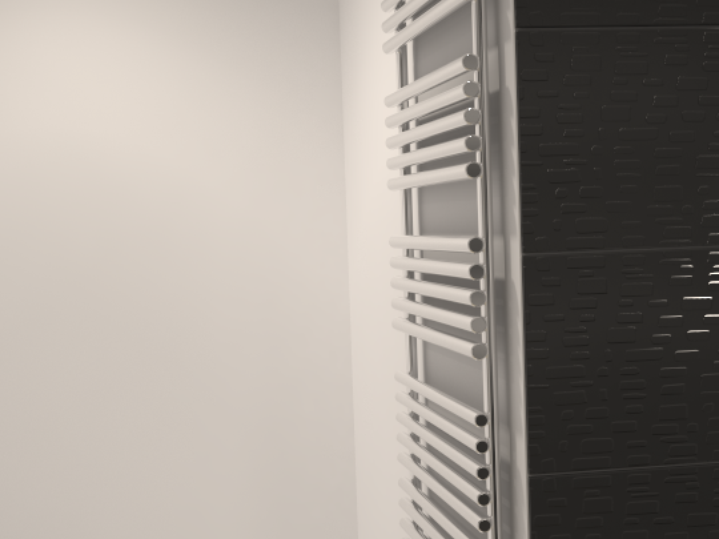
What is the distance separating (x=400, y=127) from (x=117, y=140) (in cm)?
83

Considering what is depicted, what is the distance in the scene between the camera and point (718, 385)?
5.06 ft

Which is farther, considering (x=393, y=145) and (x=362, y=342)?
(x=362, y=342)

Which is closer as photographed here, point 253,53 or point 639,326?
point 639,326

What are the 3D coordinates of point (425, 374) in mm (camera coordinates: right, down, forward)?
(111, 178, 1997)

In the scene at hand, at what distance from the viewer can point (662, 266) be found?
1.52 meters

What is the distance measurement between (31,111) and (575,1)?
55.7 inches

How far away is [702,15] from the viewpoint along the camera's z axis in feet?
4.99

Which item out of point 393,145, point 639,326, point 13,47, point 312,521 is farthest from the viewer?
point 312,521

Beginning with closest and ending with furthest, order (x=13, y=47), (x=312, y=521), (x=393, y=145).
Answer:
(x=393, y=145), (x=13, y=47), (x=312, y=521)

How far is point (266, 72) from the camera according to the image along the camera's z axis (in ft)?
8.55

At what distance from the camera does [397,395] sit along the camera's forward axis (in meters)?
1.99

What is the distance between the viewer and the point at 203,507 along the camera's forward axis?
261 cm

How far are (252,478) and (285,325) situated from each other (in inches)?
13.8

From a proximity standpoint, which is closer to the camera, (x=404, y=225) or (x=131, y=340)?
(x=404, y=225)

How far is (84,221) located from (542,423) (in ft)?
4.48

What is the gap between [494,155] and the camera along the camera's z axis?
1.57 meters

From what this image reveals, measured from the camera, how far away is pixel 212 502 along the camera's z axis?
8.58 ft

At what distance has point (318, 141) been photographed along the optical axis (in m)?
2.63

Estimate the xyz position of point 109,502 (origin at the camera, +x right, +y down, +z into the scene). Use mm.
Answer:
(-550, 513, 2572)

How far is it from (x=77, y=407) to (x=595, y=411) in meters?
1.39

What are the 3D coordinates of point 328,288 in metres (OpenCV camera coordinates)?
(-0.07, 0.04, 2.65)

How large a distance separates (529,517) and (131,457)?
1295mm
